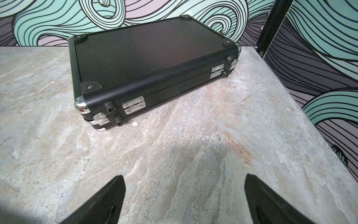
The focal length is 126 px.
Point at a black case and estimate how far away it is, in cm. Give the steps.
Pixel: (147, 58)
Edge pixels: (73, 85), (239, 53)
Size in the image = √((239 - 73)² + (85 - 53)²) = 169 px
Actual size ≈ 30.7 cm
Distance = focal length · actual size / size in the image = 126 · 30.7 / 169 = 22.9 cm
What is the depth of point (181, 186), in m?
0.159
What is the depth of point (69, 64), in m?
0.290
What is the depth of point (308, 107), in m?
0.276
